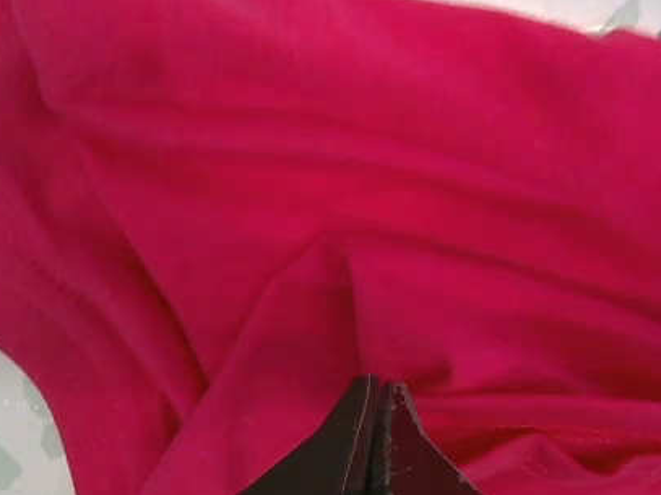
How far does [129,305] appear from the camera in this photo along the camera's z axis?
0.567ft

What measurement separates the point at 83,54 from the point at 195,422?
0.097 meters

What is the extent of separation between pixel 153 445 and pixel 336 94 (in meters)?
0.111

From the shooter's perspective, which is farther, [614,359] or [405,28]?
[614,359]

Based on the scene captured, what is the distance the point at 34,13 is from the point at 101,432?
11.0 centimetres

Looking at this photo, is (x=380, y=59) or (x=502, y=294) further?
(x=502, y=294)

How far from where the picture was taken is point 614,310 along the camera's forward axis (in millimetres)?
191

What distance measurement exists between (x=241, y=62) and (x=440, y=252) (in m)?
0.074

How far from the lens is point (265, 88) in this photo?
0.163 metres

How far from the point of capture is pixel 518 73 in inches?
6.82

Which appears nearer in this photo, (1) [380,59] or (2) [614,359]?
(1) [380,59]

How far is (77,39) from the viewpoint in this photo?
0.499 feet

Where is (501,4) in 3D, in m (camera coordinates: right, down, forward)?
(0.047, -0.067, 0.173)

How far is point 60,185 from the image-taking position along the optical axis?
16.6 cm

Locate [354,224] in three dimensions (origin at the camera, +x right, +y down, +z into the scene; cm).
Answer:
(0.7, -0.6, 17.8)

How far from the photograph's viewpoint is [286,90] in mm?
164

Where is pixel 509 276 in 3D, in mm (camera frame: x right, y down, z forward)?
(54, 9, 187)

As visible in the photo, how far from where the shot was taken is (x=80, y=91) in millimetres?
157

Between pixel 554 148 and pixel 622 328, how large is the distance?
6.3 cm

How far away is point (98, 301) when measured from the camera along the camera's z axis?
0.170 m

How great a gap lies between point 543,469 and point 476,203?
82mm
